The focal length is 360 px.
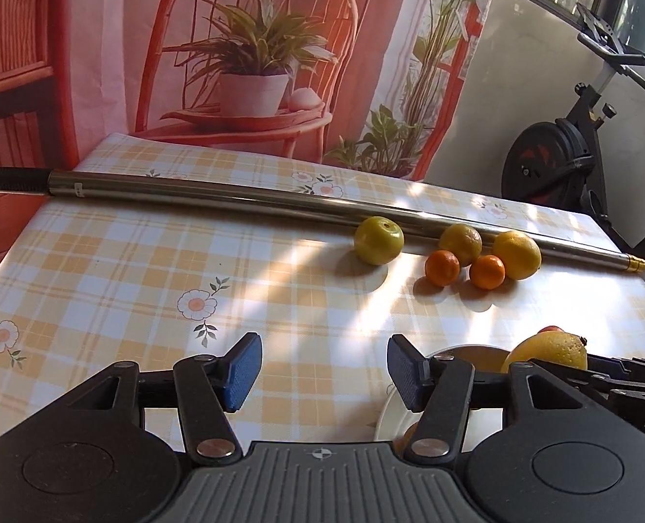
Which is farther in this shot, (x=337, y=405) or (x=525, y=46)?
(x=525, y=46)

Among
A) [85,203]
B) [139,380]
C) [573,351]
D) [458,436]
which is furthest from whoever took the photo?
[85,203]

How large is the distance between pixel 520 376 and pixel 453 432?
0.032 metres

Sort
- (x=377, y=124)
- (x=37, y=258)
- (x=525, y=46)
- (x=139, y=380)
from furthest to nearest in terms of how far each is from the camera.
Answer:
1. (x=525, y=46)
2. (x=377, y=124)
3. (x=37, y=258)
4. (x=139, y=380)

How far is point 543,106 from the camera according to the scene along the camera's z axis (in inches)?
51.58

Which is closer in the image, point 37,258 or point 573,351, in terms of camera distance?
point 573,351

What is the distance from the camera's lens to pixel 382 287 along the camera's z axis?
1.083ft

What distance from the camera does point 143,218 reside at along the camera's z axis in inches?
12.92

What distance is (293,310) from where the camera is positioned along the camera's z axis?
288 mm

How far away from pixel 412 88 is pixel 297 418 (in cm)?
86.2

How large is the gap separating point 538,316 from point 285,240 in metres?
0.283

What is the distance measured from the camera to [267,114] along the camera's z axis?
2.081 ft

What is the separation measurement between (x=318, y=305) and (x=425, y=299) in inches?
4.08

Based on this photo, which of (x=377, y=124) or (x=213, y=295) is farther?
(x=377, y=124)

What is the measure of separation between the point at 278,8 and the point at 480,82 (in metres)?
1.114

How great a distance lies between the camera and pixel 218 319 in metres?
0.265

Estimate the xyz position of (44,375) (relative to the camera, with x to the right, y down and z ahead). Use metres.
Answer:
(-0.191, 0.080, 0.187)

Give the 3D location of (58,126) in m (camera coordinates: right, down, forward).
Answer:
(-0.384, -0.194, 0.398)

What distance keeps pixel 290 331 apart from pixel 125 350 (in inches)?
4.88

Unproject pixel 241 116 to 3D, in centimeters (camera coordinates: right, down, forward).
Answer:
(-14.6, -26.0, 60.7)

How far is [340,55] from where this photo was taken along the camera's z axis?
64.8 cm

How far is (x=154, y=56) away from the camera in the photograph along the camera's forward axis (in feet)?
1.439

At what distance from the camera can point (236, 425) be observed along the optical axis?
207 mm
